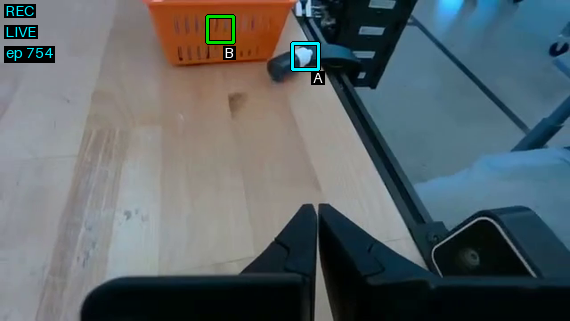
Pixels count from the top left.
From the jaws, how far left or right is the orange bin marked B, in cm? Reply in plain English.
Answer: Close to 6.2 centimetres left.
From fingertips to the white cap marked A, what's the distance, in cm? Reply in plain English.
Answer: Estimated at 18.8 centimetres.
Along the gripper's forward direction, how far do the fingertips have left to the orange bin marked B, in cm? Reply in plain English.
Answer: Around 14.4 centimetres to go.
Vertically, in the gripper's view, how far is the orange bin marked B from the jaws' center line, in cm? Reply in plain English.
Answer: Target offset 7.7 centimetres up.
